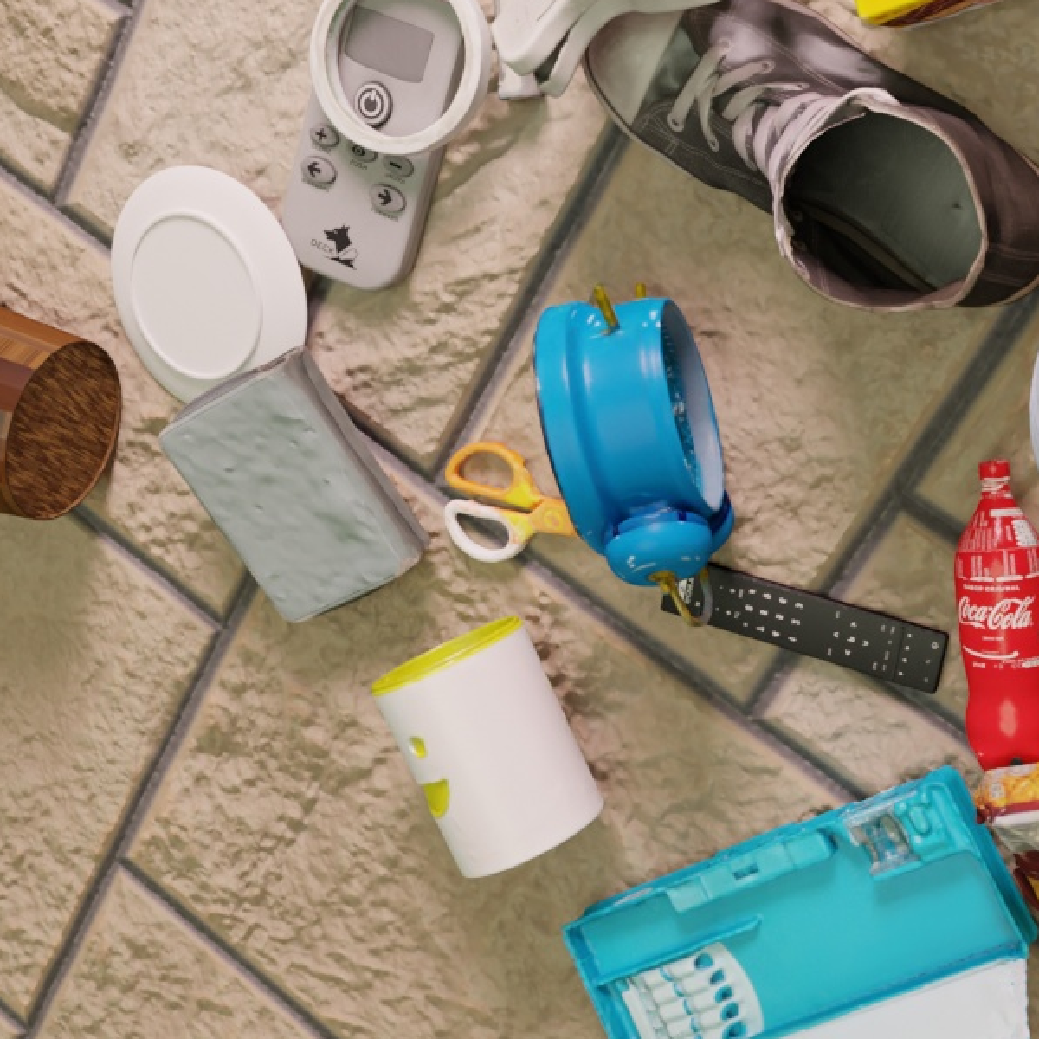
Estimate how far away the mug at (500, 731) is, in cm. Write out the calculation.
Endpoints: (441, 644), (545, 852)
Actual size ≈ 11.7 cm
Size in the image = √((545 − 441)² + (852 − 644)²) = 233 px
Focal length ≈ 1590 px
Depth = focal length × actual size ÷ size in the image = 1590 × 11.7 ÷ 233 = 79.8 cm
